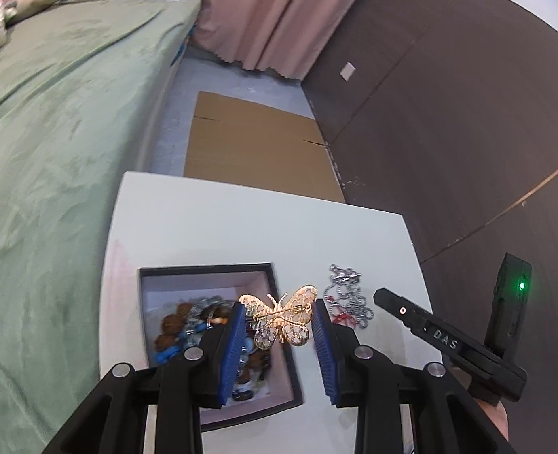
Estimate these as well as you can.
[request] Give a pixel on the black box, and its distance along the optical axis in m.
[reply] (206, 270), 0.179m
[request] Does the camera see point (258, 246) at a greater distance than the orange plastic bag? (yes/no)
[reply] not in frame
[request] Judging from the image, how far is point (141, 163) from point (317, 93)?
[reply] ~1.262m
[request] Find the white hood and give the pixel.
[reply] no white hood visible
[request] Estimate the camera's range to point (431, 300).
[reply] ~0.655m
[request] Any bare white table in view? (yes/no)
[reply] yes
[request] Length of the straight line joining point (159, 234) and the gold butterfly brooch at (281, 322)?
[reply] ~0.162m
